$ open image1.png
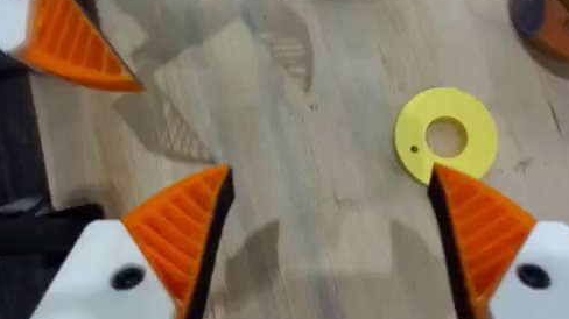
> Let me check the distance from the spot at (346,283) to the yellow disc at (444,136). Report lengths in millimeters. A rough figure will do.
153 millimetres.
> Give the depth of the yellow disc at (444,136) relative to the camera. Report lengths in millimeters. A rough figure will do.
366 millimetres.
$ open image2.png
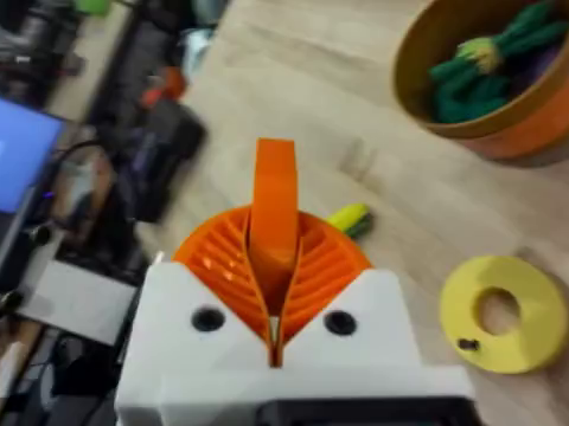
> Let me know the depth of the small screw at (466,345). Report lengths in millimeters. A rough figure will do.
347 millimetres.
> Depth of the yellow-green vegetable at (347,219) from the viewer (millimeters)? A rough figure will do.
471 millimetres.
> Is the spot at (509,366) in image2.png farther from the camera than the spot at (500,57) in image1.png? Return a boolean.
False
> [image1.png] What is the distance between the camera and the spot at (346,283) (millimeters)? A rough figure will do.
352 millimetres.
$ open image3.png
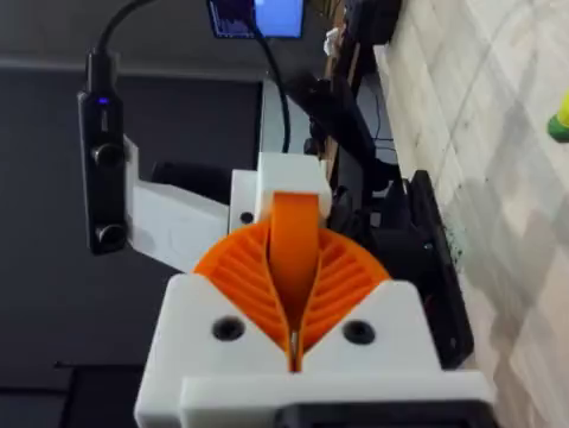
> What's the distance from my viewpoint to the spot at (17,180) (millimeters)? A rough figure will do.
2874 millimetres.
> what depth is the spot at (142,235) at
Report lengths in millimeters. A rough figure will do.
324 millimetres.
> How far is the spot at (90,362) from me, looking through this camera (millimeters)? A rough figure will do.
2145 millimetres.
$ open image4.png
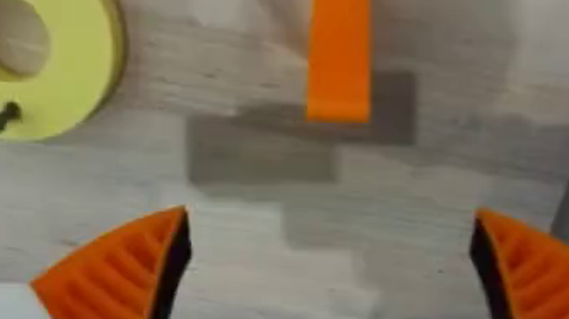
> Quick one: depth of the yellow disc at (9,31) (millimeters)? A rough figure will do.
277 millimetres.
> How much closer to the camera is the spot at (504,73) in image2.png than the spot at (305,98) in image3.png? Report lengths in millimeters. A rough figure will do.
361 millimetres.
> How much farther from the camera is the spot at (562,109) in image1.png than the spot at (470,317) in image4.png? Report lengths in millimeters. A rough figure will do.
53 millimetres.
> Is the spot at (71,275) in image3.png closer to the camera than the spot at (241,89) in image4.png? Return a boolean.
False
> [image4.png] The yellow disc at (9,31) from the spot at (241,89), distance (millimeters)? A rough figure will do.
102 millimetres.
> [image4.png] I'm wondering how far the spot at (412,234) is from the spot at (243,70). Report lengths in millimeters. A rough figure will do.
112 millimetres.
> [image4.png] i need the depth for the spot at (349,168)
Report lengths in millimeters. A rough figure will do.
290 millimetres.
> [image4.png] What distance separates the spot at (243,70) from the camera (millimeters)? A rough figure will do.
278 millimetres.
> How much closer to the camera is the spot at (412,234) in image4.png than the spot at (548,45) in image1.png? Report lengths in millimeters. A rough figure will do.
55 millimetres.
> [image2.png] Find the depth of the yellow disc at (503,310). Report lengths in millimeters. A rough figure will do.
351 millimetres.
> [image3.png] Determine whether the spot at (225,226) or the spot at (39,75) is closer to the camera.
The spot at (225,226).
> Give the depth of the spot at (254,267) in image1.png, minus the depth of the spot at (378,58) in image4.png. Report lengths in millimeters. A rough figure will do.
88 millimetres.
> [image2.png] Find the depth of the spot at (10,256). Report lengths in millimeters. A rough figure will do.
368 millimetres.
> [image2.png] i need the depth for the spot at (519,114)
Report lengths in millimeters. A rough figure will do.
301 millimetres.
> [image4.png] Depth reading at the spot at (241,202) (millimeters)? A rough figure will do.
299 millimetres.
